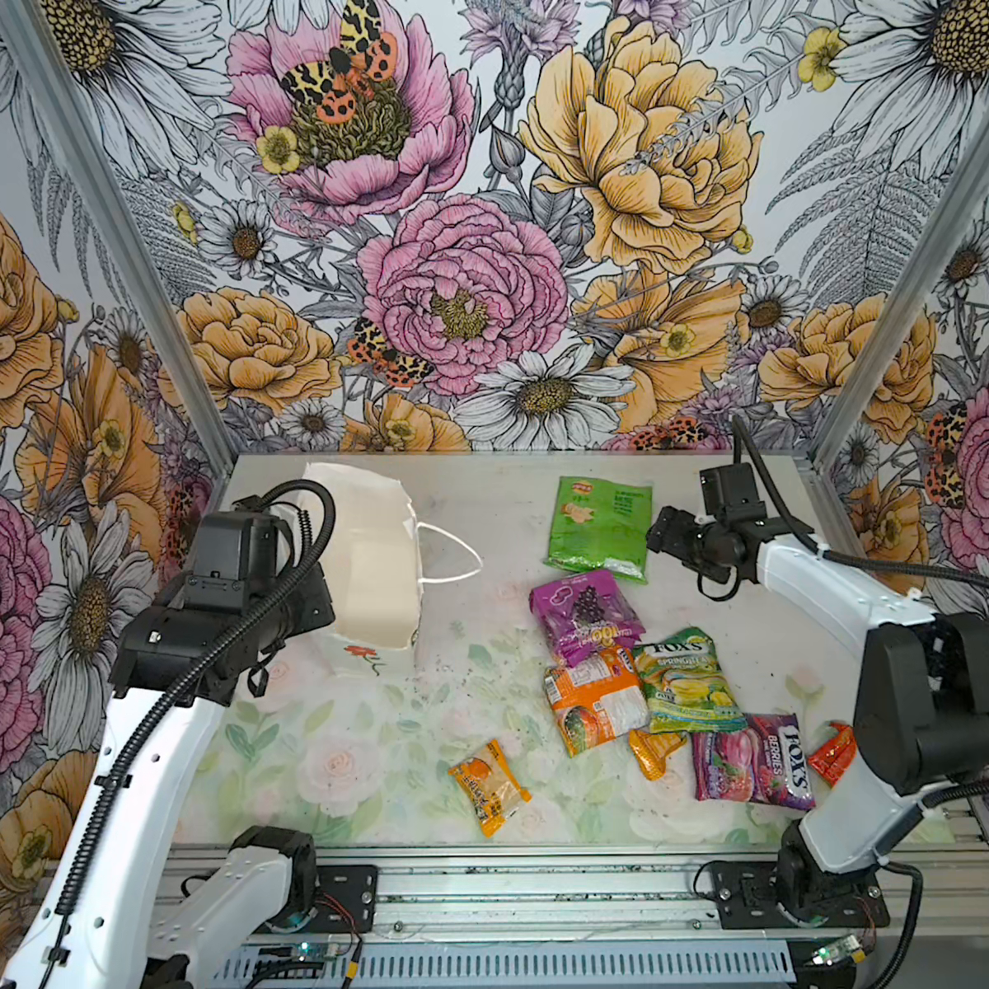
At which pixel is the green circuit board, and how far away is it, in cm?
(849, 948), 72.5 cm
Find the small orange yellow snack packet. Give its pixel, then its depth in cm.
(486, 780), 83.1 cm
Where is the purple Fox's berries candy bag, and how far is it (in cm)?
(766, 760), 83.0 cm
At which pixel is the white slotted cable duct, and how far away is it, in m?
(730, 966), 0.719 m
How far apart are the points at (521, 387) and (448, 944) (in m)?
0.848
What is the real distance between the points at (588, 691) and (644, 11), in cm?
86.5
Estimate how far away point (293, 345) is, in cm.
107.2
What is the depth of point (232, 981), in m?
0.703
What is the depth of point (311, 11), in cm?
73.3
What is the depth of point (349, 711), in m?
0.896
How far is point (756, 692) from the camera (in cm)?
92.7
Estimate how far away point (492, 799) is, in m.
0.811
